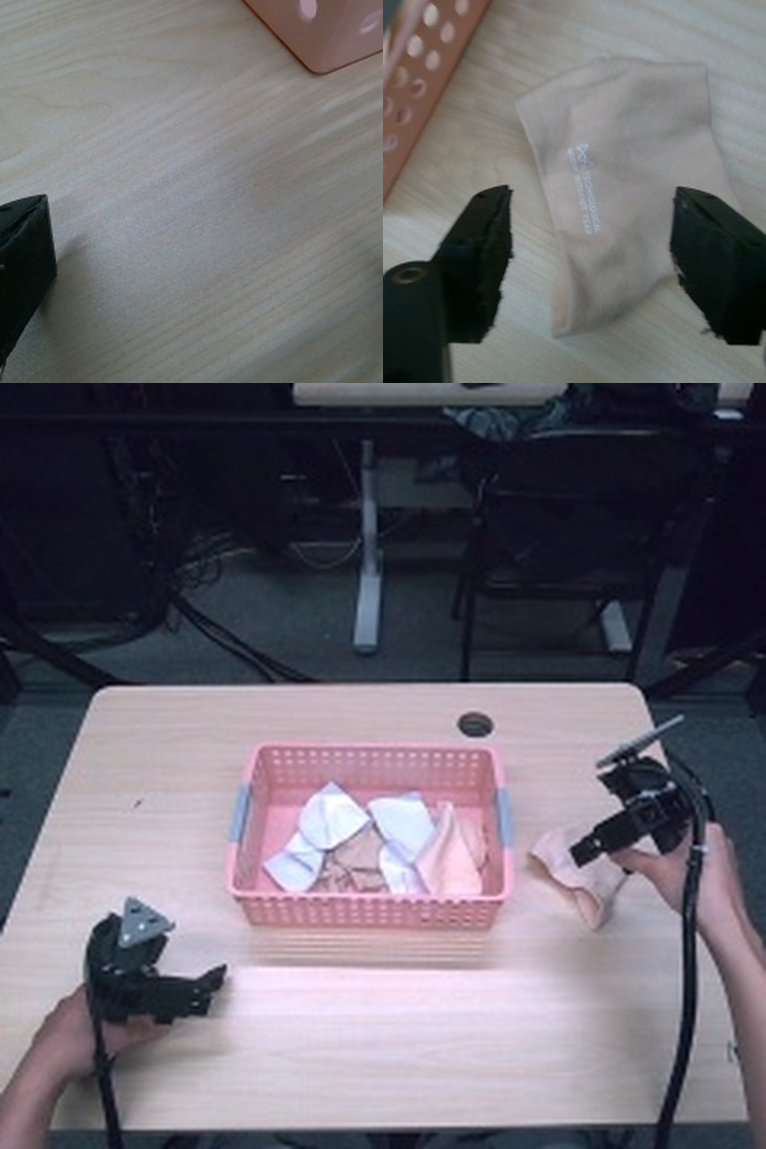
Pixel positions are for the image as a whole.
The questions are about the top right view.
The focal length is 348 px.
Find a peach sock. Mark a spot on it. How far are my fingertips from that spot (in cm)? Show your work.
Where the fingertips would meet: at (588, 211), depth ≈ 11.2 cm
Peach sock: at (628, 184), depth ≈ 16.7 cm
Ahead = object depth - fingertip depth = 16.7 - 11.2 = 5.5 cm
Right of the fingertips ≈ 2.3 cm
Down from the fingertips ≈ -1.0 cm
Total distance = sqrt(ahead^2 + right^2 + down^2) = sqrt(5.5^2 + 2.3^2 + (-1.0)^2) = 6.0 cm
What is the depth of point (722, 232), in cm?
7.5
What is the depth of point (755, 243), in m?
0.069
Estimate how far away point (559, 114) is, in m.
0.168
